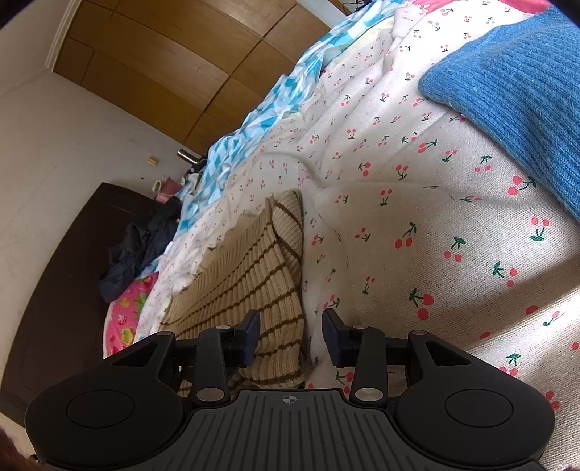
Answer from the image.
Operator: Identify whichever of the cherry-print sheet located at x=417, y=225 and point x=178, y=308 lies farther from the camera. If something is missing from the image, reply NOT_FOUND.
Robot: point x=178, y=308
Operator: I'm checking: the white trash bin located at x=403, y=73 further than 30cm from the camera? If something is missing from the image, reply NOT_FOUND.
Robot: NOT_FOUND
